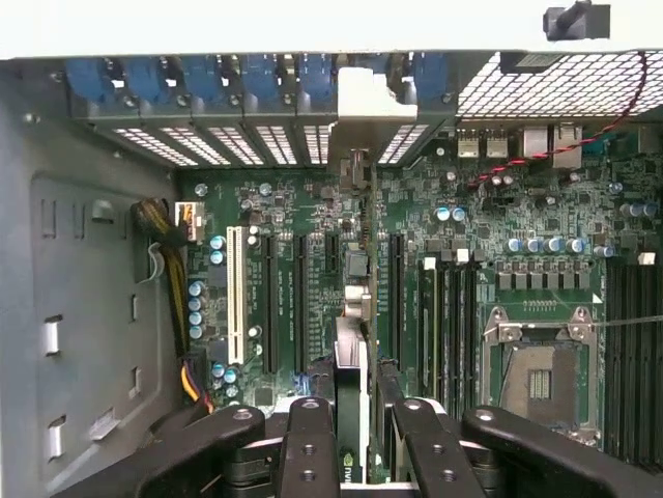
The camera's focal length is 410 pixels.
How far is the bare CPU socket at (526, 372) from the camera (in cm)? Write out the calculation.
True size ~ 7.6 cm
Opposite edges: (483, 372), (597, 374)
Size in the image = sqrt((597 - 483)**2 + (374 - 372)**2) = 114 px
Distance from the camera = focal length * true size / size in the image = 410 * 7.6 / 114 = 27.3 cm
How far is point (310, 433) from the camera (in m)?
0.09
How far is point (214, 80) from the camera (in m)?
0.14
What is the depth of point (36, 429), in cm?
13.8
